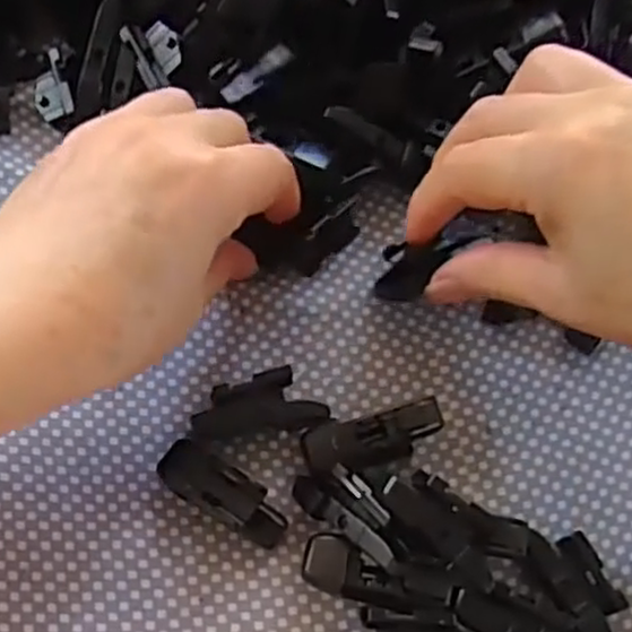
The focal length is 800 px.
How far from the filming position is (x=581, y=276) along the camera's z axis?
0.24 meters

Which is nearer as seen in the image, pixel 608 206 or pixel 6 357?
pixel 6 357

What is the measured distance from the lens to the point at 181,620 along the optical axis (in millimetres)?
252

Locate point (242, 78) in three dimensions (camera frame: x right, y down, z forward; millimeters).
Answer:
(-27, -85, 298)

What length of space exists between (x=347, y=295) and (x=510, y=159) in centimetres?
8.1

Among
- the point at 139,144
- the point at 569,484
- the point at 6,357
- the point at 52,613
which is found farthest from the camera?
the point at 569,484

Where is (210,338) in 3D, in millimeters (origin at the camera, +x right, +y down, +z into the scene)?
(-39, 9, 290)

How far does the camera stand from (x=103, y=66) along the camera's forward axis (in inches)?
11.82

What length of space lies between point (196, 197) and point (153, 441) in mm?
96

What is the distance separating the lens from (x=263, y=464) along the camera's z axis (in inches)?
10.82

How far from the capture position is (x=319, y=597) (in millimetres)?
260

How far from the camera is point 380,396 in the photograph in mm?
287

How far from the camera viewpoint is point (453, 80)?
1.012ft

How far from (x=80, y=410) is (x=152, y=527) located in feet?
0.16

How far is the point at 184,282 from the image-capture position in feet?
0.74

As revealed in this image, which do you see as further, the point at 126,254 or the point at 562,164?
the point at 562,164

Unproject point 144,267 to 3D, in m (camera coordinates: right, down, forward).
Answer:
(-0.046, -0.013, 0.212)

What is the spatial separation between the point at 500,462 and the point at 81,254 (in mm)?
161

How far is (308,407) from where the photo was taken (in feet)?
0.90

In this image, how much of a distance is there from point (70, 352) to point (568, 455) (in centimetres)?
17.7

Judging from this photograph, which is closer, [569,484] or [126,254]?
[126,254]

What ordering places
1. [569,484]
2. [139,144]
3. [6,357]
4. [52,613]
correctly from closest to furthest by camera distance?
[6,357] < [139,144] < [52,613] < [569,484]

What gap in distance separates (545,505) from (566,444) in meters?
0.02
